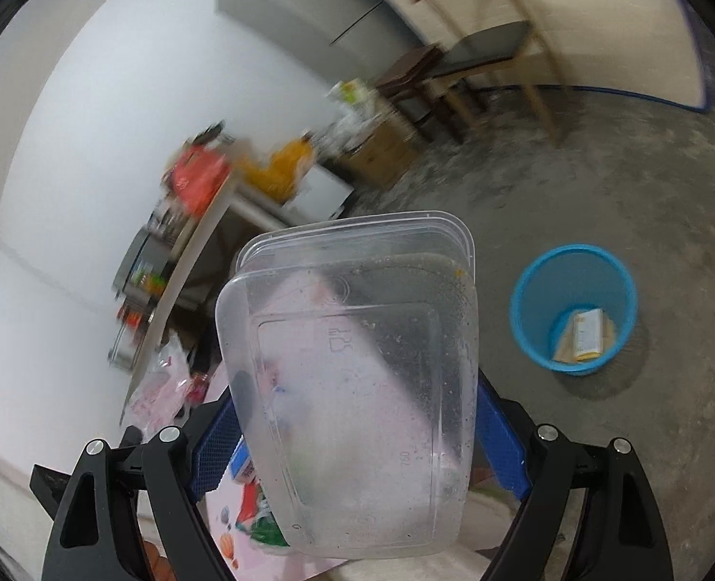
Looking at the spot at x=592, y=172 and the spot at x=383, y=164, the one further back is the spot at x=383, y=164.
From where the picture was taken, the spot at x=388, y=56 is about 1310 millimetres away.
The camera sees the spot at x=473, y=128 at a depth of 1041 millimetres.
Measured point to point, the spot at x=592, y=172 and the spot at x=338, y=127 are 1240 millimetres apart.
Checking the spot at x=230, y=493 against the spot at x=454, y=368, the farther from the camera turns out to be the spot at x=230, y=493.
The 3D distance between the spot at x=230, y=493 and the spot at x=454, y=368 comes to 628 millimetres.
